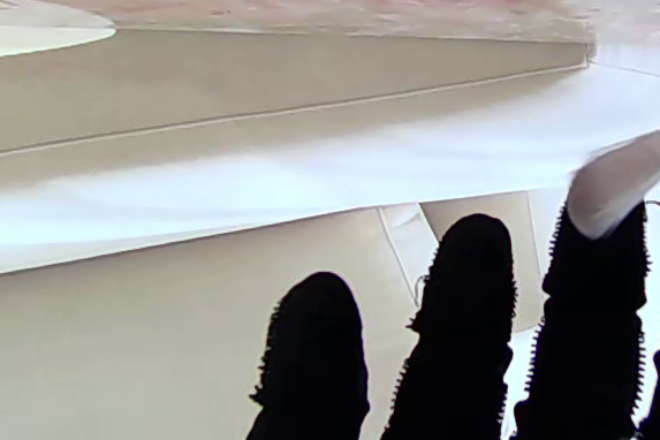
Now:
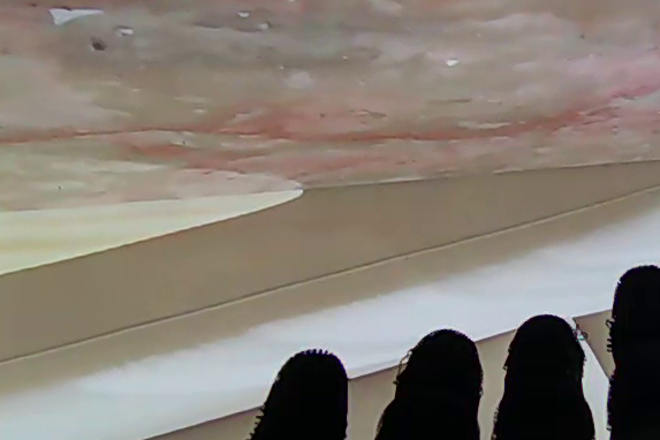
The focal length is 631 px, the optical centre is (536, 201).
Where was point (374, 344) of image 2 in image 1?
[189, 212]
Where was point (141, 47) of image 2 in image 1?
out of view
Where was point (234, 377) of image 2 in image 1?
[22, 231]
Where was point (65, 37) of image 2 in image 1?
out of view
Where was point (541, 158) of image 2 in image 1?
[394, 25]
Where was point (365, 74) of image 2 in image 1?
out of view
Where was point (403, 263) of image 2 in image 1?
[231, 125]
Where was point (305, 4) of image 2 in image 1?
out of view
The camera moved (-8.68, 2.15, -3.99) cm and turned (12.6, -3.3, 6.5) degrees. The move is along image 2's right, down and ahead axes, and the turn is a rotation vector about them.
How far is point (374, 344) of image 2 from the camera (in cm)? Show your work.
In image 1: (189, 212)
Lens distortion: small
With the camera's turn undone = (189, 212) rotated by (-12.6, 3.3, -6.5) degrees = (235, 389)
Parallax in x = 235 - 374 = -139 px
Pixels from centre = 235 - 536 = -301 px
Depth = (focal length * move right - pixels from centre * move ahead) / parallax = (631 * (-8.68) - (-301) * (-3.99)) / (-139) = (-5477.08 - 1200.99) / (-139) = -6678.07 / (-139) = 48.0 cm
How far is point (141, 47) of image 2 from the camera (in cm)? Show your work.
In image 1: out of view, so can't triangulate
Depth by eye ≈ 21.9 cm
